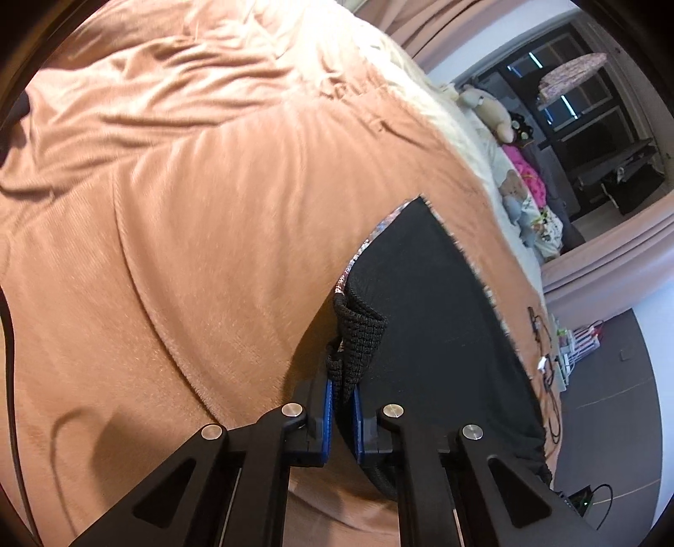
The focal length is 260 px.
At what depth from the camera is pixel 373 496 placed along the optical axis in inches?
5.74

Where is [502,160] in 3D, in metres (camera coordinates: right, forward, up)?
(0.854, 1.012, 0.676)

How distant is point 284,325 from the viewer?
16.1 cm

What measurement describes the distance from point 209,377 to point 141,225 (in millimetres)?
99

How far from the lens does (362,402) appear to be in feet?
0.268

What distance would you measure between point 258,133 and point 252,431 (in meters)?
0.247

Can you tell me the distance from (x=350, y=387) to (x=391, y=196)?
10.57 inches

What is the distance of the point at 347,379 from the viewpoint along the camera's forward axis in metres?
0.094

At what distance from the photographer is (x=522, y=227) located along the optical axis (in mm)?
1055

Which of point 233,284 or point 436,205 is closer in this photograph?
point 233,284

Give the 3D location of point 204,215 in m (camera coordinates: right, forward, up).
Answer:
(-0.089, 0.150, 0.050)

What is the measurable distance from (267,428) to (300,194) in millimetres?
193

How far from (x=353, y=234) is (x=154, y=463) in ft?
0.762

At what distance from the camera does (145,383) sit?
0.318ft

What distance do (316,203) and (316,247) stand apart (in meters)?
0.048

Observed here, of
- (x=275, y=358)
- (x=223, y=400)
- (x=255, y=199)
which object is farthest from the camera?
(x=255, y=199)

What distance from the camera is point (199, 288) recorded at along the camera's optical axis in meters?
0.133

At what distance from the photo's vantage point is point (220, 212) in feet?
0.520

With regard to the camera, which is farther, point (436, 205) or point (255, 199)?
point (436, 205)

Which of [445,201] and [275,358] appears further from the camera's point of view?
[445,201]

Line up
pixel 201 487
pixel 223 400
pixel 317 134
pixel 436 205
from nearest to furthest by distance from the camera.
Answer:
1. pixel 201 487
2. pixel 223 400
3. pixel 317 134
4. pixel 436 205

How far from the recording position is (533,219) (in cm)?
109.0

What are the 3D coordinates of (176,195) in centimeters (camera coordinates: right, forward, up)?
(-10.8, 13.9, 6.3)
